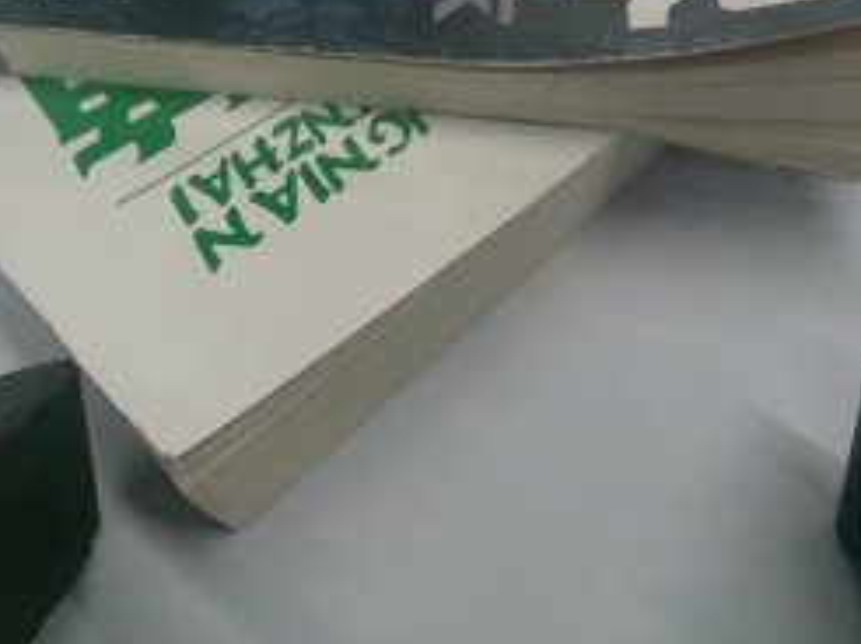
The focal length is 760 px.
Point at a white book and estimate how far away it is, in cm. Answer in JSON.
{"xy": [257, 246], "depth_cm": 9.0}
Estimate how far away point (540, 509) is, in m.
0.096
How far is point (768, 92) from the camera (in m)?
0.093
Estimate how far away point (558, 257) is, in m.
0.112
